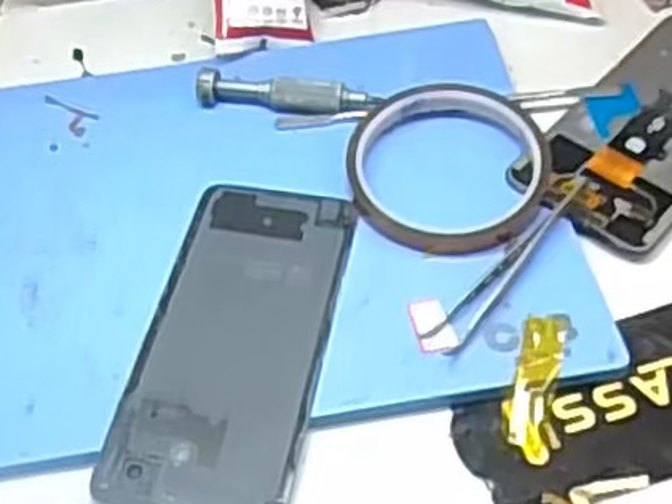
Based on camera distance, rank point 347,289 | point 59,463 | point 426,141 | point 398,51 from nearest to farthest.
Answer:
point 59,463, point 347,289, point 426,141, point 398,51

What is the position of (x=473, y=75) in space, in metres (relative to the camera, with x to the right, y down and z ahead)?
(0.070, -0.090, 0.526)

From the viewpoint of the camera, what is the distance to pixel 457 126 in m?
0.50

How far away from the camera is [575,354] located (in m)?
0.42

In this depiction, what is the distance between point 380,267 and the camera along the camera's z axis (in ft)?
1.48

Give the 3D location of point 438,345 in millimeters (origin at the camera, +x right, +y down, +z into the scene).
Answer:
(41, 37, 424)

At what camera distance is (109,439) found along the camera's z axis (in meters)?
0.40

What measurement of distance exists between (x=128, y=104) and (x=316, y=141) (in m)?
0.10

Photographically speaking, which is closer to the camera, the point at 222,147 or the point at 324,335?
the point at 324,335

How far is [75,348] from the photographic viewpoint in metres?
0.43

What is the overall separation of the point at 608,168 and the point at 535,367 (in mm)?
114

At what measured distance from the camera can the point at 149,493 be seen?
387 mm

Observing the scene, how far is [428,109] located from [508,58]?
0.220 feet

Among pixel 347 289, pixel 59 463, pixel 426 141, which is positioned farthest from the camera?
pixel 426 141

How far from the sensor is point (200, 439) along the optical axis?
1.312ft

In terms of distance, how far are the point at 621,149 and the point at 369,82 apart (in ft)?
0.42

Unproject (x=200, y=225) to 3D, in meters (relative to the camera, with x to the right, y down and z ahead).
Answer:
(-0.062, -0.012, 0.468)

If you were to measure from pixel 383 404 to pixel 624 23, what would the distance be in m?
0.27

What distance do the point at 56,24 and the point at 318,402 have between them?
30.0 centimetres

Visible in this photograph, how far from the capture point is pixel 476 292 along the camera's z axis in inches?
17.16

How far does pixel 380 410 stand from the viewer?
41.1cm

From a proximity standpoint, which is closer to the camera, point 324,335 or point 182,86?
point 324,335

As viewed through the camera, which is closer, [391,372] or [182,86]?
[391,372]
